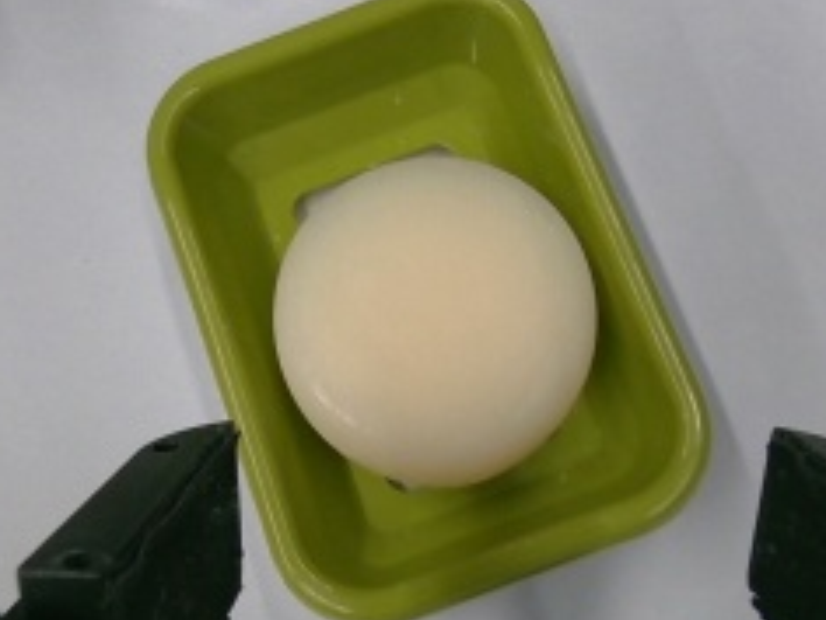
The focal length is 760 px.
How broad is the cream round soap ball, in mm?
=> The cream round soap ball: about 62 millimeters.
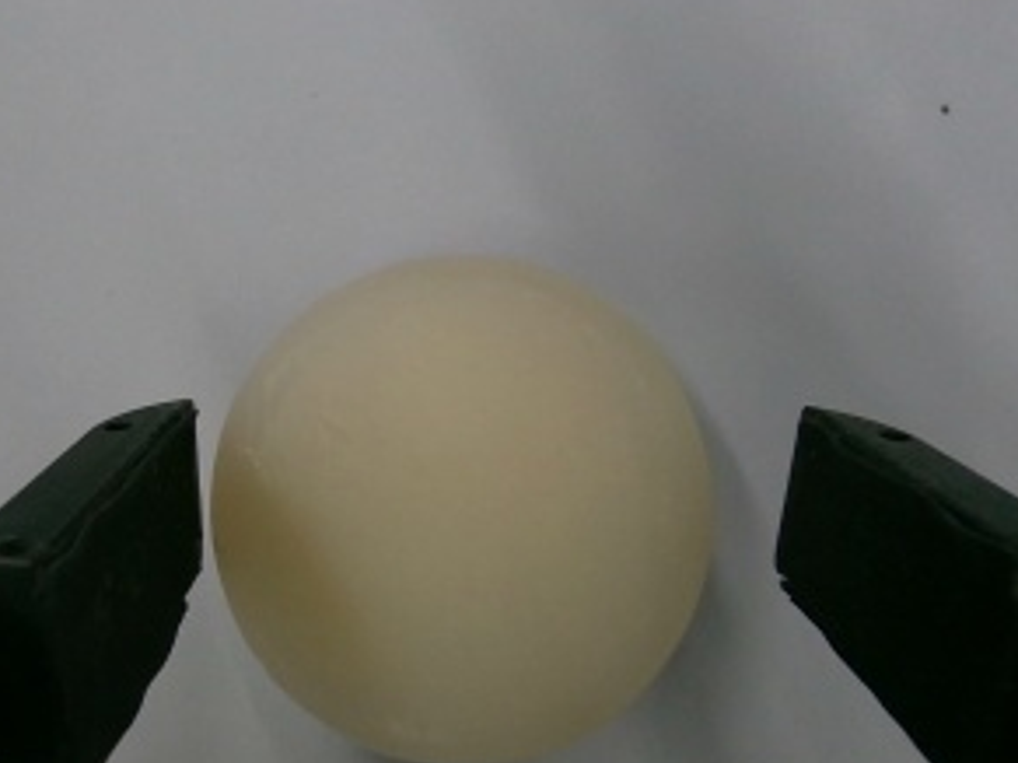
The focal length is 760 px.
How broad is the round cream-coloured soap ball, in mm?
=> The round cream-coloured soap ball: about 64 millimeters.
